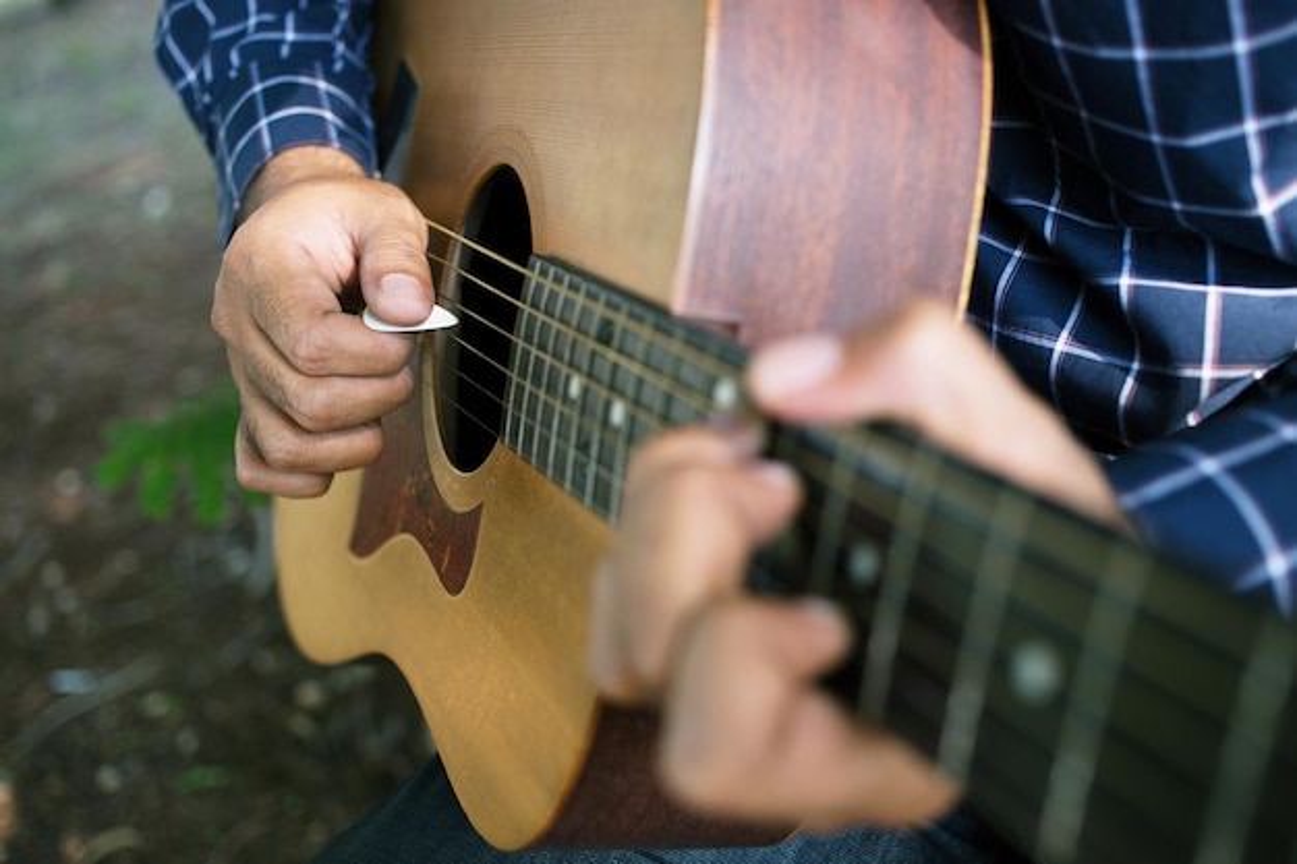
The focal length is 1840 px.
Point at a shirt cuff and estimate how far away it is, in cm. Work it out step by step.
Pixel: (286, 123)
Edges: (214, 160), (369, 79)
Apparent size = √((369 − 214)² + (160 − 79)²) = 175 px
True size ≈ 6.1 cm
Depth = focal length × true size / apparent size = 1840 × 6.1 / 175 = 64.1 cm
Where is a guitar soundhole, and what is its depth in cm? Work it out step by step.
Pixel: (483, 320)
Edges: (460, 469), (504, 168)
Apparent size = √((504 − 460)² + (469 − 168)²) = 304 px
True size ≈ 8.9 cm
Depth = focal length × true size / apparent size = 1840 × 8.9 / 304 = 53.9 cm
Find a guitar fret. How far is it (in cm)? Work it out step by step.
Pixel: (983, 635)
Edges: (949, 771), (1014, 494)
Apparent size = √((1014 − 949)² + (771 − 494)²) = 285 px
True size ≈ 5.3 cm
Depth = focal length × true size / apparent size = 1840 × 5.3 / 285 = 34.2 cm
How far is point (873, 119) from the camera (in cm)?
44.0
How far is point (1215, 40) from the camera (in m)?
0.41
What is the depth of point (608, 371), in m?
0.42
